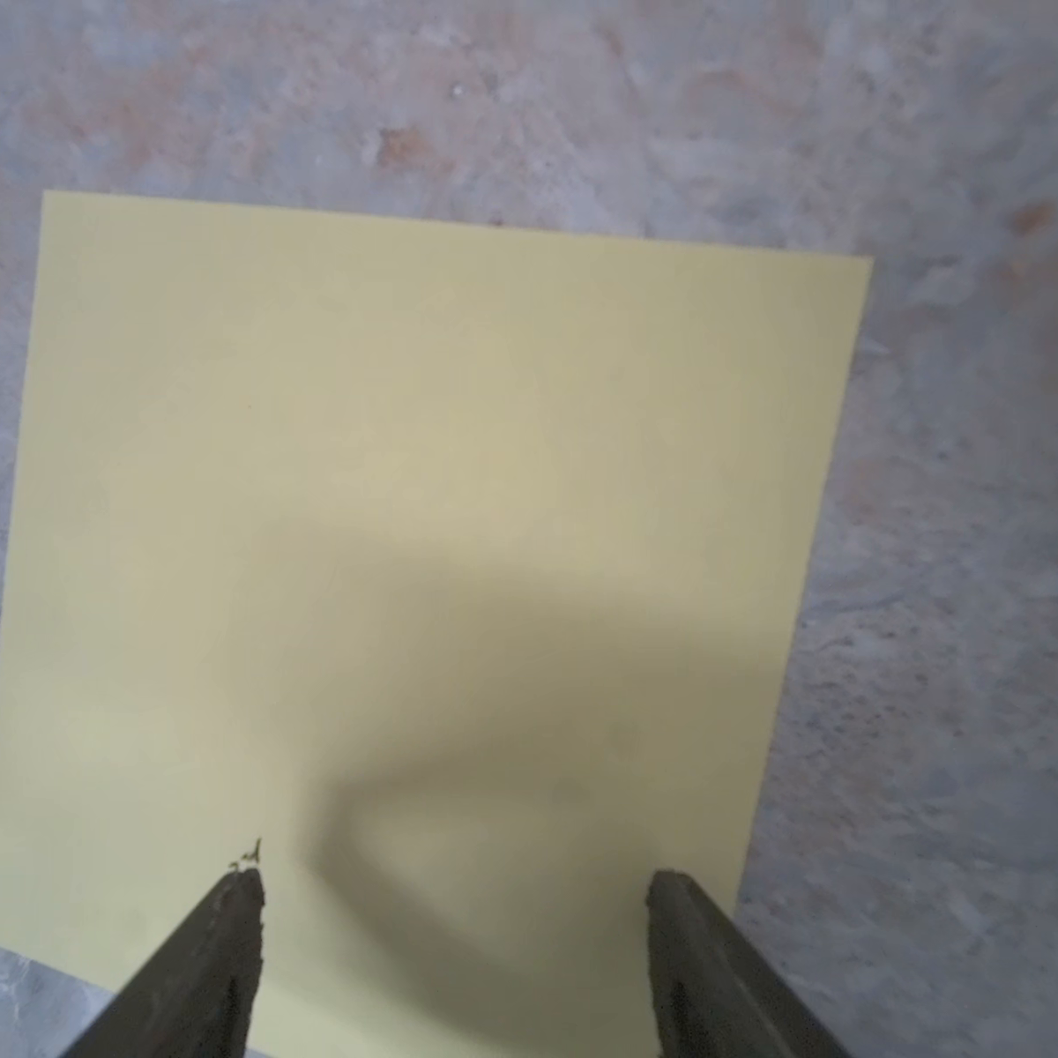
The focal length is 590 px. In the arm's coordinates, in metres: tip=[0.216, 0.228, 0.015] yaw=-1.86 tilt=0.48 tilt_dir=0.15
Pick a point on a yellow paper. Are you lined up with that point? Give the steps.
Yellow paper: pixel (420, 475)
Where the gripper would land: (465, 868)
Offset right in the image ~ -0.007 m
Offset up in the image ~ 0.064 m
Image right, in the arm's axes = (cos(yaw), sin(yaw)) = (cos(-1.86), sin(-1.86)) = (-0.285, -0.958)
Image up, in the arm's axes = (-sin(yaw), cos(yaw)) = (0.958, -0.285)
Move = offset right * image right + offset up * image up = -0.007 * (-0.285, -0.958) + 0.064 * (0.958, -0.285) = (0.063, -0.012) m
Goal = tip + move = (0.216, 0.228) + (0.063, -0.012) = (0.279, 0.216) m
Distance to move = sqrt(0.063**2 + (-0.012)**2) = 0.064 m
Lined up (within 0.02 m)? 0.064 >= 0.02, so no
